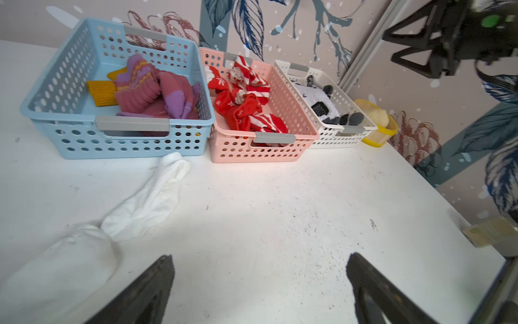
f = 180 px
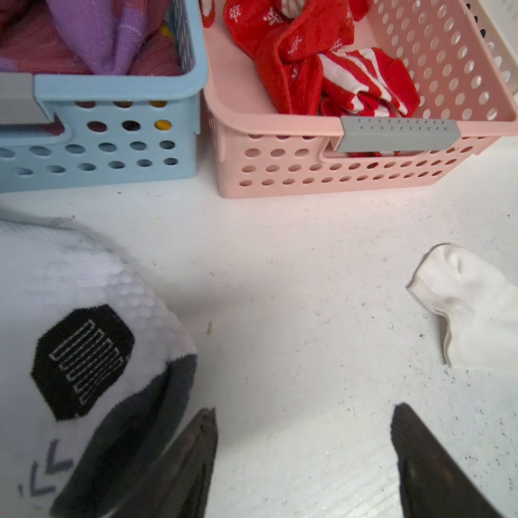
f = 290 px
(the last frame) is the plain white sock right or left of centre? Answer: right
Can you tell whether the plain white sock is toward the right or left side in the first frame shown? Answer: left
